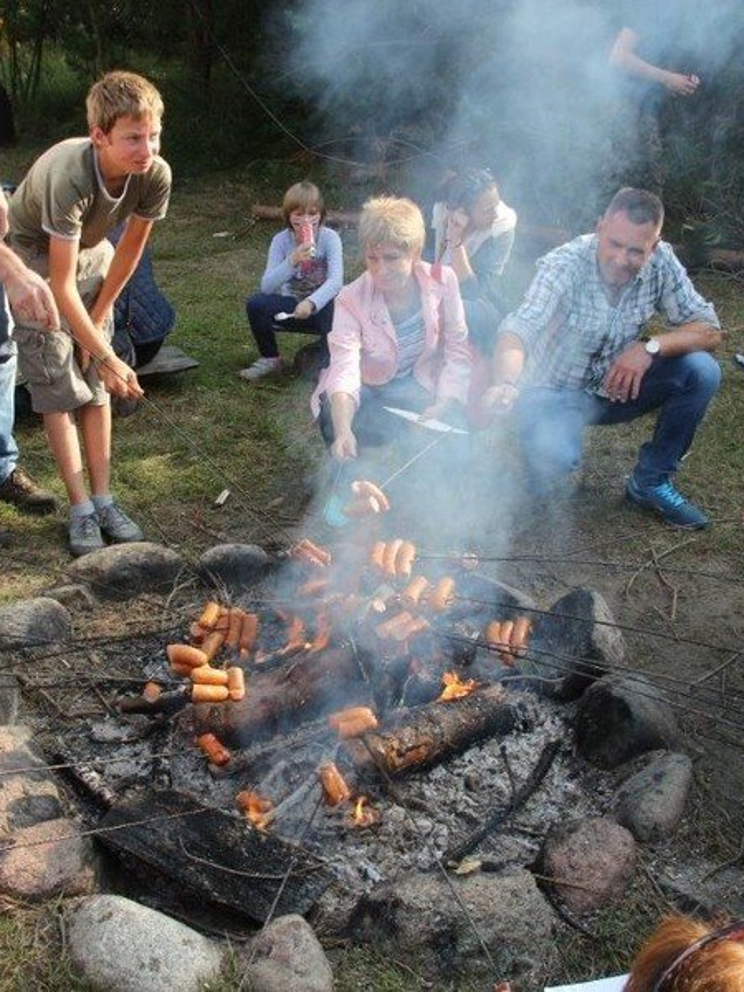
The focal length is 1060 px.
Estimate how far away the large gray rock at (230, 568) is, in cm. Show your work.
Endpoints: (196, 564), (273, 564)
Actual size ≈ 33.6 cm
Size in pixels = 273 - 196 = 77 px
Depth = focal length × actual size / size in pixels = 1060 × 33.6 / 77 = 462.5 cm
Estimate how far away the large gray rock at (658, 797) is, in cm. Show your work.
Endpoints: (658, 754), (657, 842)
Actual size ≈ 27.9 cm
Size in pixels = √((658 - 657)² + (842 - 754)²) = 88 px
Depth = focal length × actual size / size in pixels = 1060 × 27.9 / 88 = 336.1 cm
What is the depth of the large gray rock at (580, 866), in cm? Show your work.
Endpoints: (535, 866), (636, 866)
Actual size ≈ 29.9 cm
Size in pixels = 636 - 535 = 101 px
Depth = focal length × actual size / size in pixels = 1060 × 29.9 / 101 = 313.8 cm
